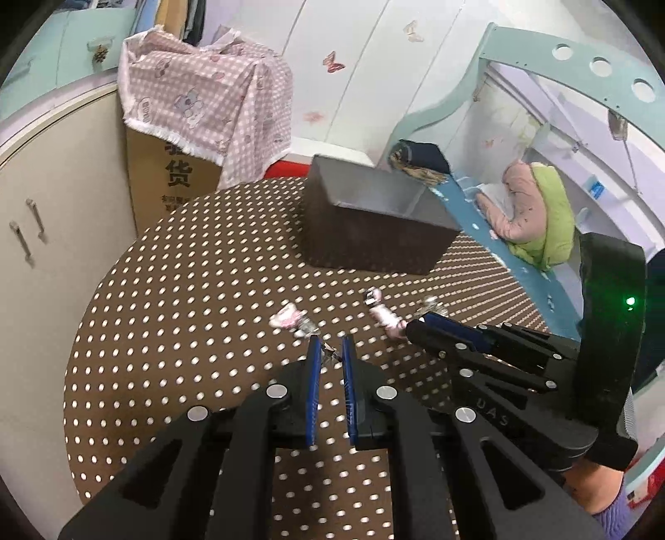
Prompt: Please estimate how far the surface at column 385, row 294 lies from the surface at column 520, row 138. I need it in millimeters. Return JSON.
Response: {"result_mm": 2130}

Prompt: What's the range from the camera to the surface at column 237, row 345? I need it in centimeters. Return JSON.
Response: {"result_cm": 15.9}

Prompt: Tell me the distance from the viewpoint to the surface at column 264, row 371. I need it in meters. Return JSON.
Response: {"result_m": 0.153}

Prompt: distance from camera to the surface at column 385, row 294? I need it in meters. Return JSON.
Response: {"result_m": 0.235}

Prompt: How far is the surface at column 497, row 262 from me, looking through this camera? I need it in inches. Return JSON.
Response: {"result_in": 14.8}

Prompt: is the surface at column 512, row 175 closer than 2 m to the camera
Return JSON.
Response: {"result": true}

